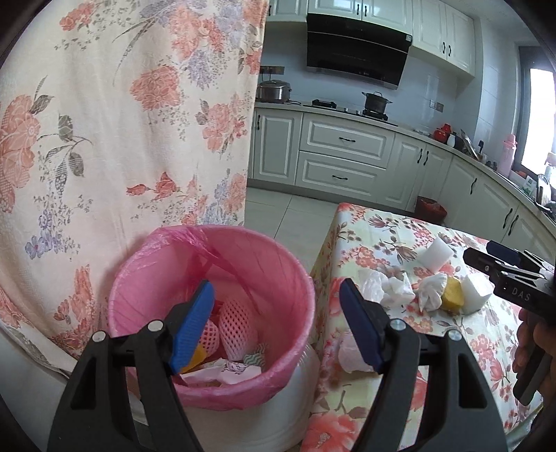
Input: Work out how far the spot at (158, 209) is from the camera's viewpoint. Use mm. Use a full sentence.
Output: The spot at (158, 209) sits 307mm from the camera.
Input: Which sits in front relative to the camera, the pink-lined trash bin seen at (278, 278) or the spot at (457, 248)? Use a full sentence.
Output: Of the pink-lined trash bin seen at (278, 278) and the spot at (457, 248), the shallower in depth is the pink-lined trash bin seen at (278, 278).
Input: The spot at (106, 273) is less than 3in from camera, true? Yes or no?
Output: No
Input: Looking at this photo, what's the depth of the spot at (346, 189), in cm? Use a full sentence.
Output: Looking through the camera, the spot at (346, 189) is about 172.4cm away.
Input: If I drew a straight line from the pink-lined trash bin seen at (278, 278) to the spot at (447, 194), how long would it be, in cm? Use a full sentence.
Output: The estimated distance from the spot at (447, 194) to the pink-lined trash bin seen at (278, 278) is 182.4cm.
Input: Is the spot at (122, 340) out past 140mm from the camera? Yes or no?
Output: No
